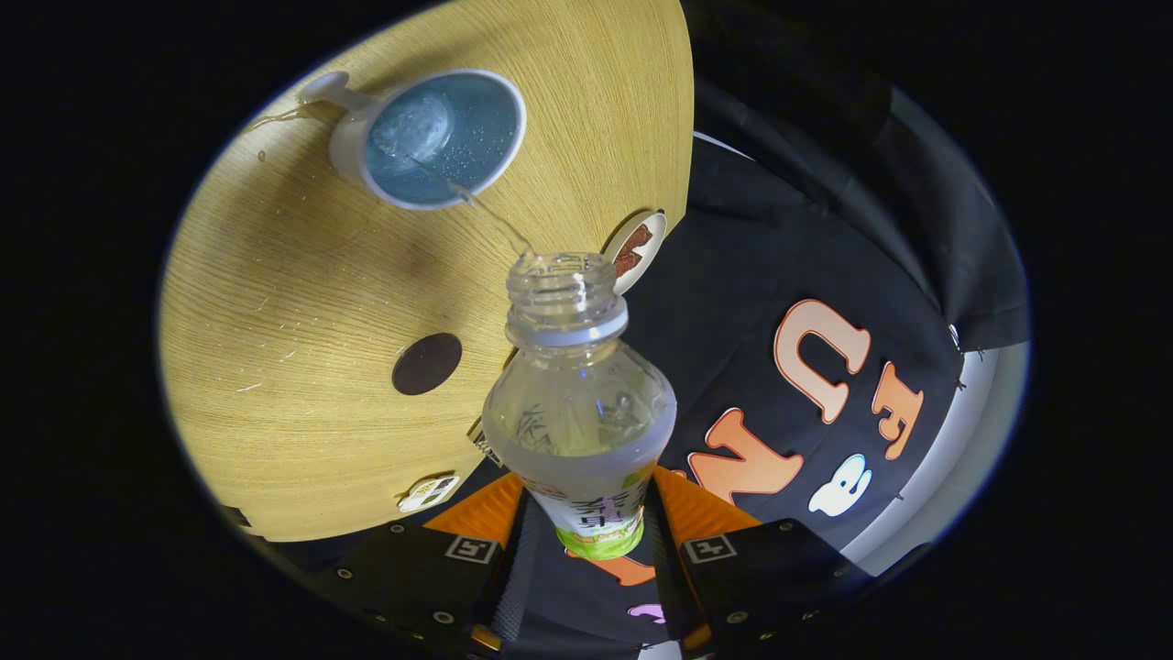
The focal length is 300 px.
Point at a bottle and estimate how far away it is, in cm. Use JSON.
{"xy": [580, 413], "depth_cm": 8.1}
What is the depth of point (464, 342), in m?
0.390
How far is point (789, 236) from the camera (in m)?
0.696
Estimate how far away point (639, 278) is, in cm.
72.6
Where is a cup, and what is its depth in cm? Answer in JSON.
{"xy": [430, 138], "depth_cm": 13.0}
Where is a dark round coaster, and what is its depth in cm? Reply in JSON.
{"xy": [427, 363], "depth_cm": 34.8}
